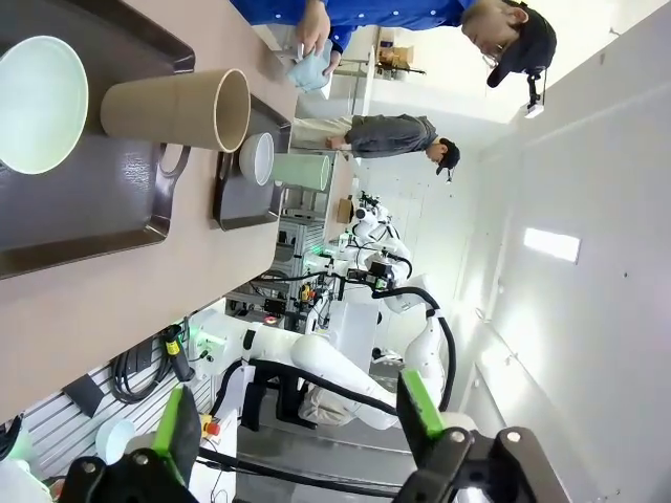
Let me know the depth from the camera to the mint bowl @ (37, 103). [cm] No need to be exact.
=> 24 cm
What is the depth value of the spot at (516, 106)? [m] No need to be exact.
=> 3.58 m
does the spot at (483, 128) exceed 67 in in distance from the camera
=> yes
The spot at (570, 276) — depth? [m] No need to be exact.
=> 2.25 m
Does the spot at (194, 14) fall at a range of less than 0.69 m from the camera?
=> yes
